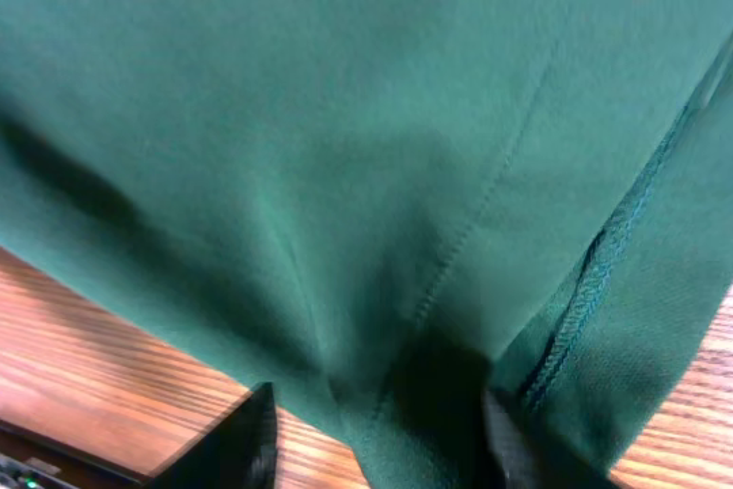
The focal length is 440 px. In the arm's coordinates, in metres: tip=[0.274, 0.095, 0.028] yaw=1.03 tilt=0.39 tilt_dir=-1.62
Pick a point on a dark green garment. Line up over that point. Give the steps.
Dark green garment: pixel (413, 198)
Going straight down, the gripper lands at: (411, 353)
Offset right in the picture ≈ -0.005 m
Offset up in the picture ≈ 0.035 m
Picture right, in the arm's axes = (cos(yaw), sin(yaw)) = (cos(1.03), sin(1.03)) = (0.515, 0.857)
Picture up, in the arm's axes = (-sin(yaw), cos(yaw)) = (-0.857, 0.515)
Move = offset right * picture right + offset up * picture up = -0.005 * (0.515, 0.857) + 0.035 * (-0.857, 0.515) = (-0.033, 0.014) m
Goal = tip + move = (0.274, 0.095) + (-0.033, 0.014) = (0.241, 0.109) m
Distance to move = sqrt((-0.033)^2 + 0.014^2) = 0.036 m
Lined up already (within 0.02 m)? 0.036 >= 0.02, so no
